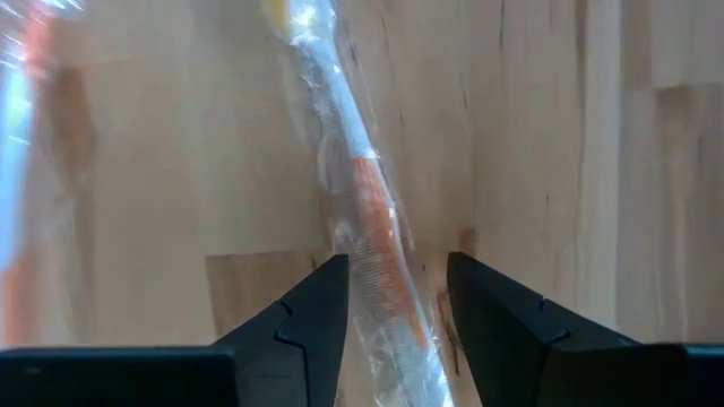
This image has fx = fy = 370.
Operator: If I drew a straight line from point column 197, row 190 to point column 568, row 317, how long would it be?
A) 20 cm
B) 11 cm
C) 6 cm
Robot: B) 11 cm
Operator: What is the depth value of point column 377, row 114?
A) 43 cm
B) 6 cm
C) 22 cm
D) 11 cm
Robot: D) 11 cm
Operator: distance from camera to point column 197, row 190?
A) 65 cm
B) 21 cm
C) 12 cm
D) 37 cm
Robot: C) 12 cm
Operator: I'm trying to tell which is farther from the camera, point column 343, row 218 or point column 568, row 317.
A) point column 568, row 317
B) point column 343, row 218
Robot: B) point column 343, row 218
